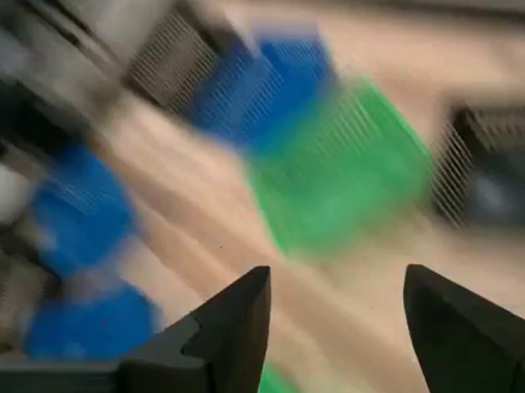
Question: wrist cam: the blue basket located at (265,83) above or below the jaws' center line, how far
Use mm.
Answer: 44mm up.

Question: am i left of the blue basket located at (265,83)
Answer: no

Question: To get my fingers lined up with the green basket located at (347,173), which way and how far do I move sideways in mm?
Answer: About 33mm to the right, I think.

Question: How far away along the pointing direction is the green basket located at (347,173) from the gripper fingertips in mm?
Answer: About 268mm along the axis.

